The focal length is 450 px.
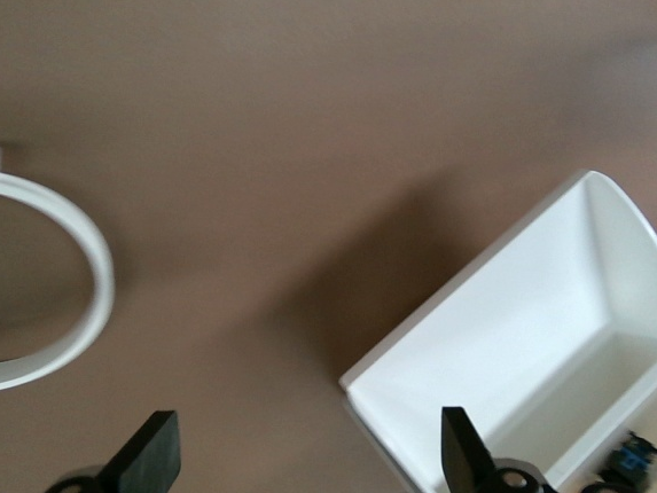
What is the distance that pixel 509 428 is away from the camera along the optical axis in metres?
0.41

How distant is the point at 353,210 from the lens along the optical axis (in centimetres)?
43.5

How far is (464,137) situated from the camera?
18.18 inches

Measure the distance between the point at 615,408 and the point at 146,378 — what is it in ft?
1.35

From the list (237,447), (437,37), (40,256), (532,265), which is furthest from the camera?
(237,447)

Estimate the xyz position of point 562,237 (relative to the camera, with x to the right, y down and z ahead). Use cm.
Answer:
(19.7, -0.7, 36.7)

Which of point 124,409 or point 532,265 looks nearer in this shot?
point 532,265

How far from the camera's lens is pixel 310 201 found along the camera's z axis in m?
0.41

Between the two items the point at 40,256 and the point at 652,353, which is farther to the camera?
the point at 652,353

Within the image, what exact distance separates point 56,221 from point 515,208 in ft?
1.57

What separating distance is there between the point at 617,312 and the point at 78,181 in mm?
484

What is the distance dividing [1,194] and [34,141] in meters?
0.04

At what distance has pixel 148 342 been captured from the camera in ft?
1.29

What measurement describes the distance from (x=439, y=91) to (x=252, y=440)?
16.44 inches

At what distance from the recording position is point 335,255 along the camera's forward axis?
1.464ft

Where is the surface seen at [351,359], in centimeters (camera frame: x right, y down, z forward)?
(2.7, 13.0, 51.2)

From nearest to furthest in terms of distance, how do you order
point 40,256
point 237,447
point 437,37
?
point 40,256 < point 437,37 < point 237,447

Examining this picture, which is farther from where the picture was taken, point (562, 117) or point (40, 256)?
point (562, 117)

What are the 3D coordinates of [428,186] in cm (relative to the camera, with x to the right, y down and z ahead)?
(10.5, -6.3, 46.5)

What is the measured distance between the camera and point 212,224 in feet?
1.24

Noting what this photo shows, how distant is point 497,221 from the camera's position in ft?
1.75

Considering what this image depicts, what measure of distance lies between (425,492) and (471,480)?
31.7 centimetres

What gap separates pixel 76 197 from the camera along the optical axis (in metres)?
0.33
